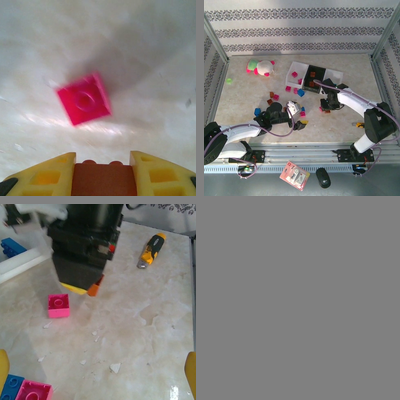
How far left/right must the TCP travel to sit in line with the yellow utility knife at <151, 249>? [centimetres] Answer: Right: 12.8 cm.
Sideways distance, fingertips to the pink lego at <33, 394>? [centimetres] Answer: Left: 6.6 cm.
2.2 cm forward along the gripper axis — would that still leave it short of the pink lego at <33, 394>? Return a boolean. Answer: True
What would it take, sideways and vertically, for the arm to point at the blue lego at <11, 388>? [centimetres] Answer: Left: 8.9 cm; down: 9.8 cm.
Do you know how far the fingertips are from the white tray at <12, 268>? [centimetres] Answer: Approx. 26.1 cm.
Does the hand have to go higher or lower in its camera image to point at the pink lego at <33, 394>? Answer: Down.
